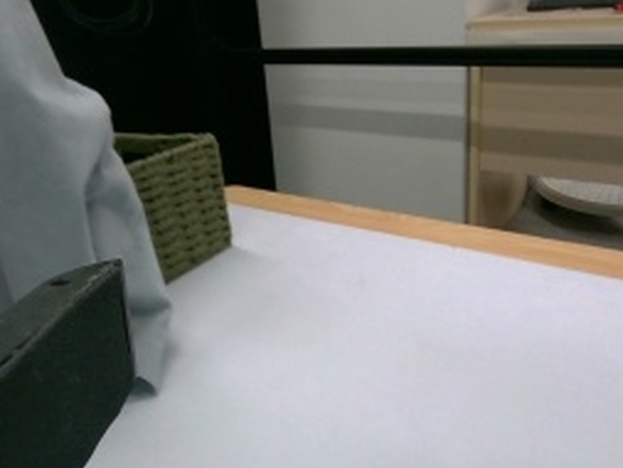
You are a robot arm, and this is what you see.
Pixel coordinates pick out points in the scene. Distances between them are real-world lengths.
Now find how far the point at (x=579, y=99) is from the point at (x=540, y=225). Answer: Approximately 2 ft.
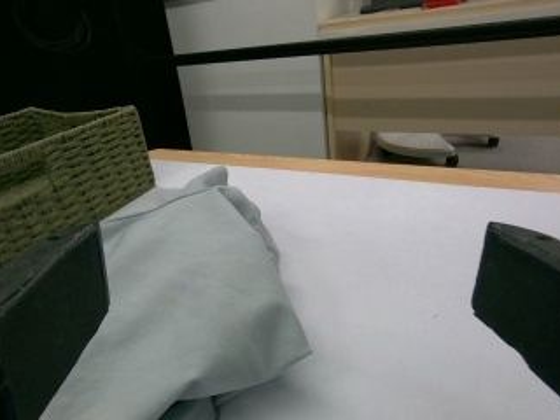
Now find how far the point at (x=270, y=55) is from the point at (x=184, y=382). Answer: Approximately 4 ft.
